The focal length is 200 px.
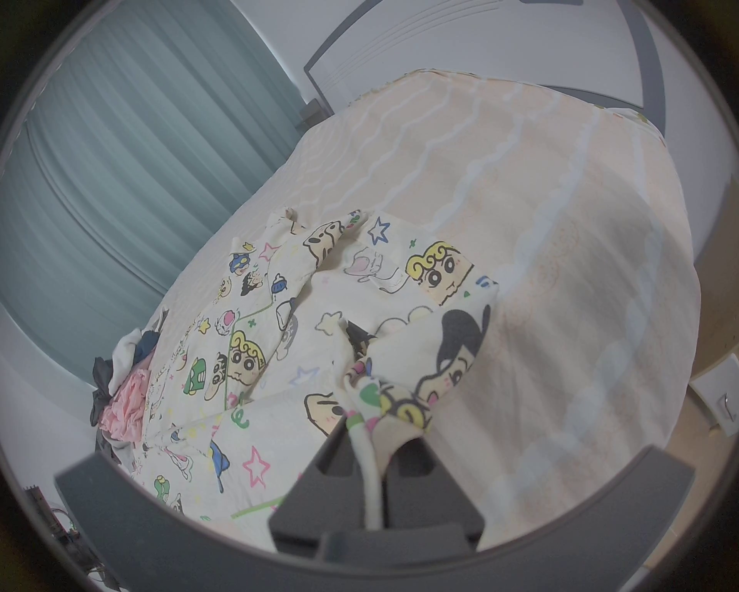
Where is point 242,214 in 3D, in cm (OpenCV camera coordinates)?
(-52.8, -34.1, 71.0)

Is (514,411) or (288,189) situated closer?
(514,411)

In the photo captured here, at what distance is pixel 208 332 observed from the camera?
23.1 centimetres

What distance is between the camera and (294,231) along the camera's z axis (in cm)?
21.6

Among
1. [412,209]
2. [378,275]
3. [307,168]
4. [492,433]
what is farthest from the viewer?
[307,168]

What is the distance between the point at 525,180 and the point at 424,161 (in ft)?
0.39

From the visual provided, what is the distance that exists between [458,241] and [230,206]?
157.1 centimetres

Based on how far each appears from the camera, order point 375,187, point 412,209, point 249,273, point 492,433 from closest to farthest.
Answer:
point 492,433 < point 412,209 < point 375,187 < point 249,273

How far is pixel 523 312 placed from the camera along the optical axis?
0.304ft

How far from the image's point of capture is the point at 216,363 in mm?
184

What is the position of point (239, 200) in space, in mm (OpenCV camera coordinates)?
(-921, -674, 1175)

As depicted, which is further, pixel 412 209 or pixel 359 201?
pixel 359 201

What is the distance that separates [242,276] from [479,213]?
30.8cm

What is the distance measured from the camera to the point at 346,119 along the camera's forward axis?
367mm

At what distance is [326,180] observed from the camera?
329 millimetres

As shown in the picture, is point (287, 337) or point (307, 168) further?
point (307, 168)

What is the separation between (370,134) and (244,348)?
37.9 centimetres

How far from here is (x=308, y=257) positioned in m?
0.17

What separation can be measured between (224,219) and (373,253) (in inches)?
60.36

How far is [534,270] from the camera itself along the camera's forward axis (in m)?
0.10

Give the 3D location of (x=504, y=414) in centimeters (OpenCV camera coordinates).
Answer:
(6.2, 5.4, 7.3)

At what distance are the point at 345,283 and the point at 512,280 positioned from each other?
11.3 cm

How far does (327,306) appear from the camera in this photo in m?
0.14
